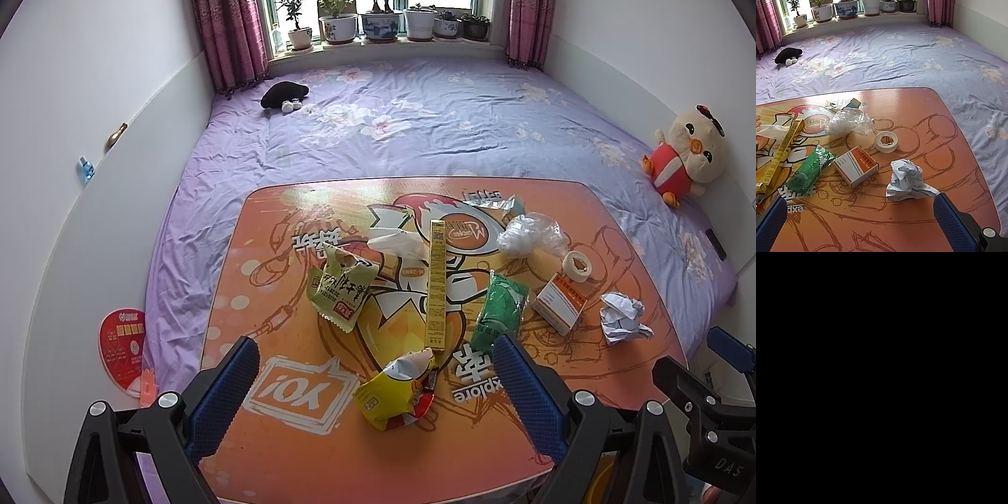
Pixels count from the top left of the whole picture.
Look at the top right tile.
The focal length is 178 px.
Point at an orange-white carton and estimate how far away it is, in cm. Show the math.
Position in the image: (856, 165)
Opposite edges: (846, 152), (867, 179)
Span in the image = √((867 − 846)² + (179 − 152)²) = 34 px
Actual span ≈ 5.3 cm
Depth = focal length × actual span ÷ span in the image = 178 × 5.3 ÷ 34 = 27.7 cm
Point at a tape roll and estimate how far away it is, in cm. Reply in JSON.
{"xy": [886, 141], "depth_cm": 30.4}
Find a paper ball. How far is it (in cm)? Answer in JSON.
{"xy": [906, 180], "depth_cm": 20.5}
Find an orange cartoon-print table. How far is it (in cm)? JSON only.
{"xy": [920, 118], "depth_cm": 34.3}
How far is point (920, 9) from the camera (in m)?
1.406
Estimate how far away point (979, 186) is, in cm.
23.2
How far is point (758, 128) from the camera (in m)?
0.358
